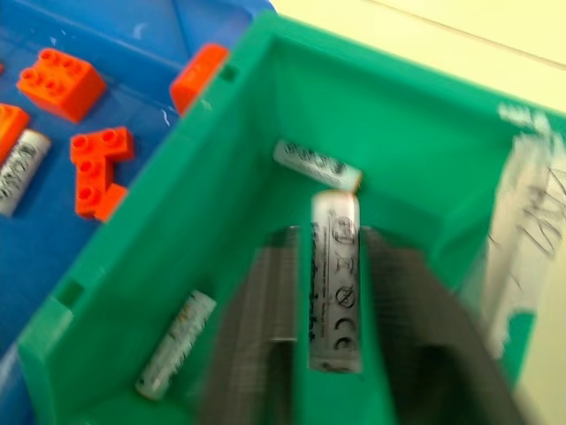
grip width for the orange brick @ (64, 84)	4.2 cm.
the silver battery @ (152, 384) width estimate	1.4 cm.
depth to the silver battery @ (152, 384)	15.9 cm.
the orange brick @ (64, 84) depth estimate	20.9 cm.
